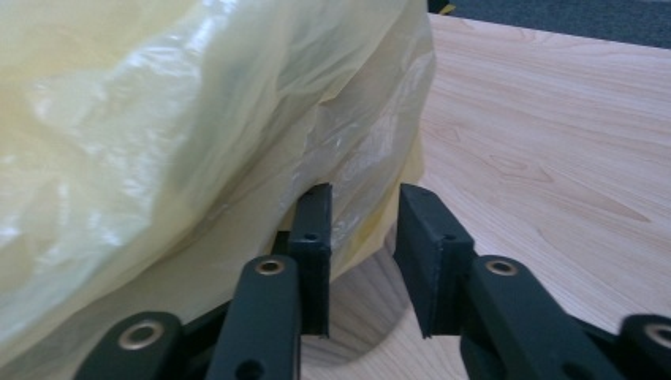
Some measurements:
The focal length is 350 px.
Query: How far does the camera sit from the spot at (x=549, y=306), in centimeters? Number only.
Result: 5.9
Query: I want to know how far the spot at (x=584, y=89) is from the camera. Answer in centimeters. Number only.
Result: 34.5
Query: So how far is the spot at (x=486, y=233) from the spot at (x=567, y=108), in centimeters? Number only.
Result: 16.0
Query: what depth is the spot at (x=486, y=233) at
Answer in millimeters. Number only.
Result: 303
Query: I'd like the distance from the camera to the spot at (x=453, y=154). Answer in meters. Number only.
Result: 0.362
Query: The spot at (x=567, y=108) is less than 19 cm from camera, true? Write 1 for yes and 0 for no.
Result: 0
